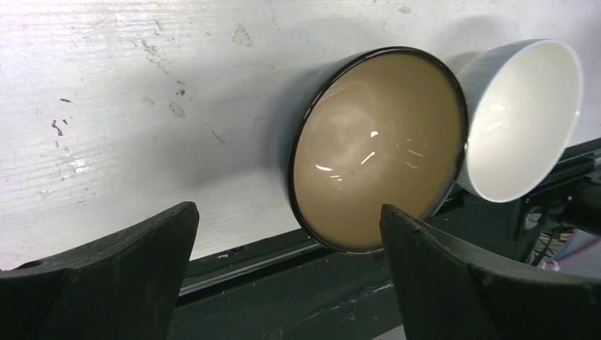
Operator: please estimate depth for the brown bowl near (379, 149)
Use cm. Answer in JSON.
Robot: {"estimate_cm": 23.8}
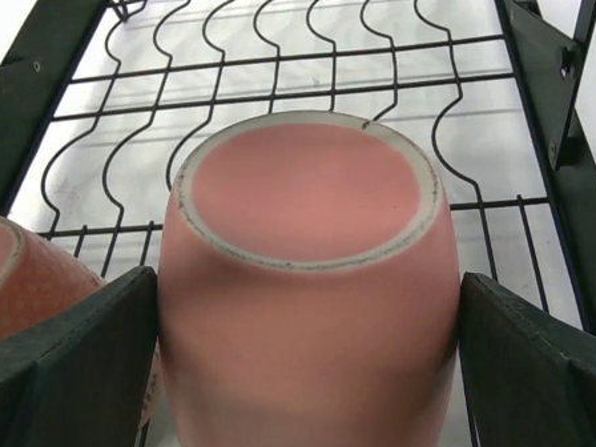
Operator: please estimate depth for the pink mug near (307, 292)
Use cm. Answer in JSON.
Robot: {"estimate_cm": 10.3}
